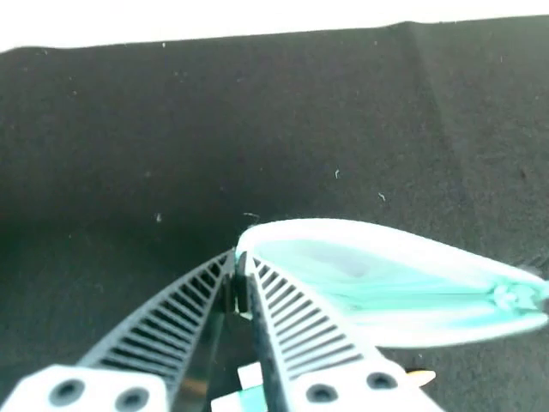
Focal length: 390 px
Can you tell if the point at (513, 352) is closer to the camera than the point at (160, 40)? True or false?

true

how much deeper in the frame is the point at (69, 43) than the point at (113, 391)

12.9 in

Which of the point at (126, 347) and the point at (160, 104) is at the front, depth-wise?

the point at (126, 347)

How far away from the viewer does the point at (217, 46) sit?

15.9 in

I'm wondering how far the point at (126, 347) is from the point at (160, 40).

15.2 in

